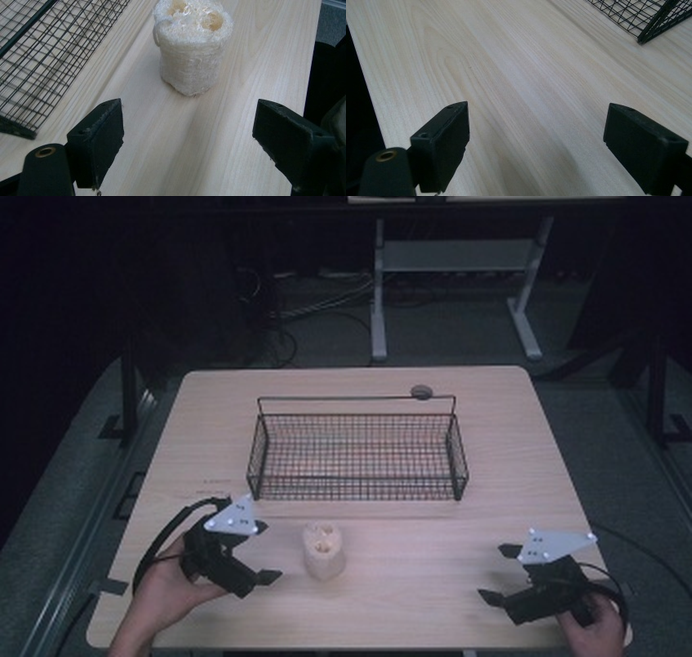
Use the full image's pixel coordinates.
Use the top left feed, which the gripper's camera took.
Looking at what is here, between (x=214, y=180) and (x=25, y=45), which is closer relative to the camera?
(x=214, y=180)

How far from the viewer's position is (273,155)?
0.082m

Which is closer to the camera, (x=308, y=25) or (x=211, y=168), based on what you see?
(x=211, y=168)

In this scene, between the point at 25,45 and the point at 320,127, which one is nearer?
the point at 25,45

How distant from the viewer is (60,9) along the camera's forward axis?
241 millimetres

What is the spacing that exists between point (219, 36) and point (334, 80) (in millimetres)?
302

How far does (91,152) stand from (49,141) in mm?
147

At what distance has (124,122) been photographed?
0.602 feet

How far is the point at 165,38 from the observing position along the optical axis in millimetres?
121

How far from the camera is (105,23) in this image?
0.231 m

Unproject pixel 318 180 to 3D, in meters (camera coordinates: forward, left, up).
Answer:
(0.067, -0.055, -0.031)

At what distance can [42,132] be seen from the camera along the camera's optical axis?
0.590ft

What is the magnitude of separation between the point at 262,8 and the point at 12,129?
1.045 feet

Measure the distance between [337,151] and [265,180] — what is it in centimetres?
12.0

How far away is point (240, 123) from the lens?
0.599 ft

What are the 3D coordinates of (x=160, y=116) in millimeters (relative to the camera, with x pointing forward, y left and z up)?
(186, 13, -19)

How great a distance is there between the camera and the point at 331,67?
31.0 centimetres
